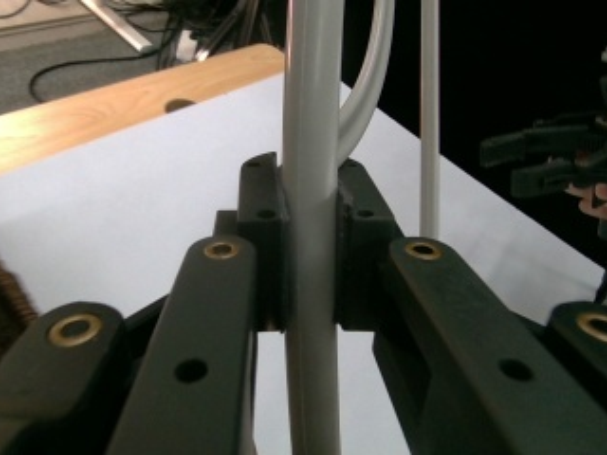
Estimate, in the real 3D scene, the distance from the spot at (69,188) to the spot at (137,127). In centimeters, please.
About 11.5 centimetres.

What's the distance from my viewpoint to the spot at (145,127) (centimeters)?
About 45.2 centimetres.

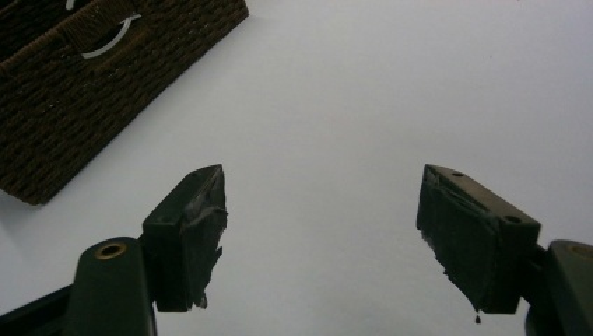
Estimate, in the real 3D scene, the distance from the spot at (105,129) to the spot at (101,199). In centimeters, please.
About 9.2 centimetres.

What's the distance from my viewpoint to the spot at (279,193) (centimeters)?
About 24.6 centimetres.

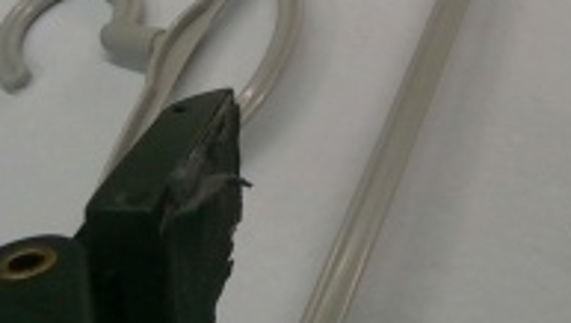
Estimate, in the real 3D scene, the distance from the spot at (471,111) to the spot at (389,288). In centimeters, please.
About 6.5 centimetres.

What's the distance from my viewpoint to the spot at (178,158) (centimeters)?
About 8.2 centimetres.

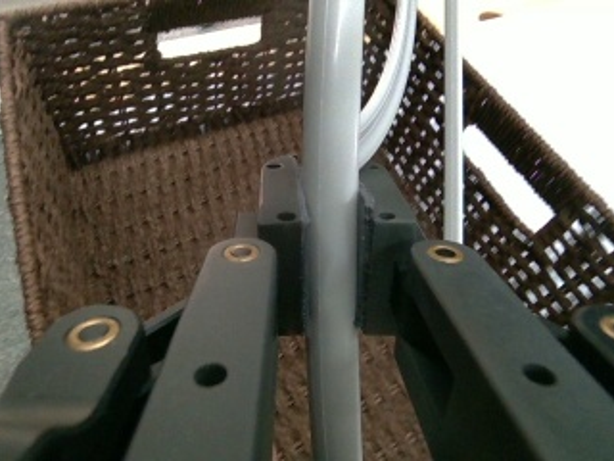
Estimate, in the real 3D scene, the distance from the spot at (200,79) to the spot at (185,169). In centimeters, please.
About 7.1 centimetres.

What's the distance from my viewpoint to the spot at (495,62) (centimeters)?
About 46.9 centimetres.

